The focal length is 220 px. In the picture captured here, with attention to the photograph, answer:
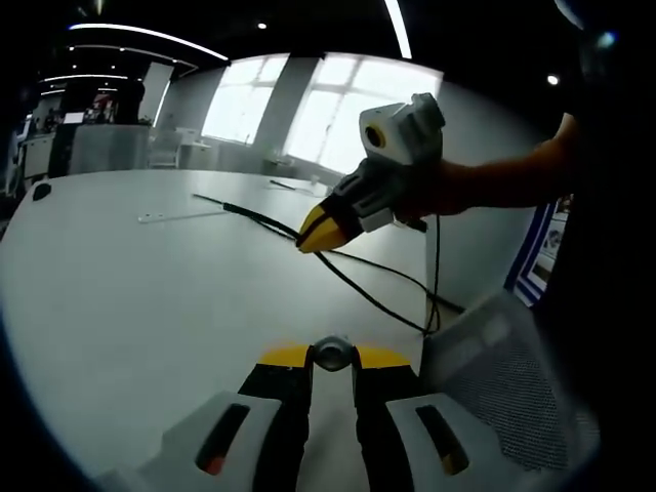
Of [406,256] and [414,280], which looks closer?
[414,280]

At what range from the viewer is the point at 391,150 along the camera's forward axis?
0.599ft

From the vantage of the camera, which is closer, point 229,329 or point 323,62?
point 229,329

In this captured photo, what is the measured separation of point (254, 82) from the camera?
2.947 m

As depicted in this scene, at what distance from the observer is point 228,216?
1.780 feet

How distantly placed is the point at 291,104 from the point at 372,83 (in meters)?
1.248

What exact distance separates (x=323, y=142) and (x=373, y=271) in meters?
2.560

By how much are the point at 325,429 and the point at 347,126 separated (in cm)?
287.9

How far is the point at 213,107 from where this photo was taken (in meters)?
3.460

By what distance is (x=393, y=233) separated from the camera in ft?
3.726

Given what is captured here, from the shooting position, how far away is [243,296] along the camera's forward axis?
292mm

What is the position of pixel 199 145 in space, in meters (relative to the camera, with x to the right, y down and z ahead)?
(-2.144, -1.667, 2.746)

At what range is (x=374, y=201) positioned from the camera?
0.206 m

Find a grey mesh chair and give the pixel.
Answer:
(503, 379)

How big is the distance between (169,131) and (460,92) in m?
3.940

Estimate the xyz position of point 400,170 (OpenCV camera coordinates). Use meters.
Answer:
(0.067, -0.076, 0.196)

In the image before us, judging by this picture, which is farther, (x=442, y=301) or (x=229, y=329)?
(x=442, y=301)

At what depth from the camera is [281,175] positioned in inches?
106.96
